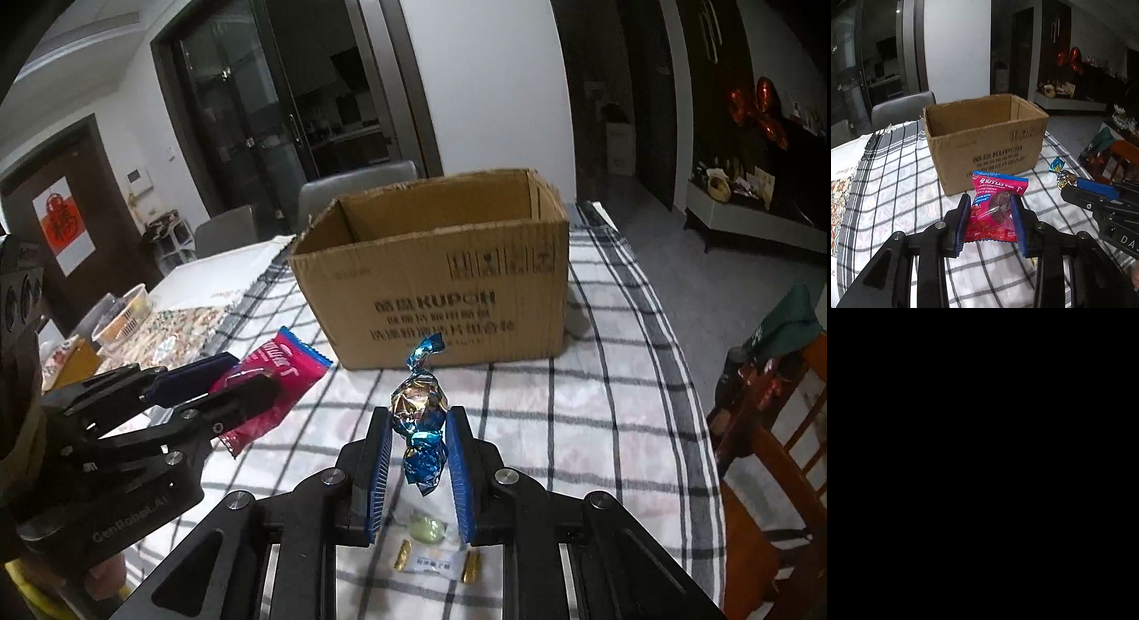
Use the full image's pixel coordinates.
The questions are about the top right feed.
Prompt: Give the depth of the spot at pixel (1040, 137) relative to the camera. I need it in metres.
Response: about 0.294 metres

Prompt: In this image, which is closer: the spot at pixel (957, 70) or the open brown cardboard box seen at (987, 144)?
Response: the open brown cardboard box seen at (987, 144)

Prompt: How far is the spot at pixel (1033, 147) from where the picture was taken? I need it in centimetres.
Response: about 30.4 centimetres

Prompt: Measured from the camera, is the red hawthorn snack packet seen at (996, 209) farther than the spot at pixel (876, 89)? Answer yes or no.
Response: no

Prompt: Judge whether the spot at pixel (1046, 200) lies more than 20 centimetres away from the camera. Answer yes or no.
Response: yes

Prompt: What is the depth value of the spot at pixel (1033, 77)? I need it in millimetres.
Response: about 2312 millimetres

